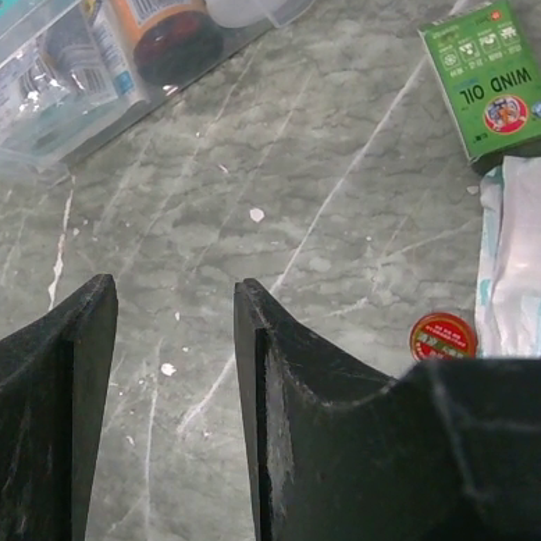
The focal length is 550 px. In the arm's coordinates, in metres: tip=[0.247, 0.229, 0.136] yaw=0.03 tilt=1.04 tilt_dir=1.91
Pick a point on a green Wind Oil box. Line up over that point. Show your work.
Green Wind Oil box: pixel (493, 84)
Spot straight below the gripper: (308, 278)
Gap right in the image ≈ 0.080 m
Gap up in the image ≈ 0.077 m
Image right, in the arm's axes = (cos(yaw), sin(yaw)) = (cos(0.03), sin(0.03)) = (1.000, 0.030)
Image up, in the arm's axes = (-sin(yaw), cos(yaw)) = (-0.030, 1.000)
Move = gap right × image right + gap up × image up = 0.080 × (1.000, 0.030) + 0.077 × (-0.030, 1.000) = (0.078, 0.079) m
New position = tip + move = (0.247, 0.229) + (0.078, 0.079) = (0.325, 0.308) m
Distance to move = √(0.078² + 0.079²) = 0.111 m
Lined up to begin with (within 0.02 m)? 0.111 ≥ 0.02, so no
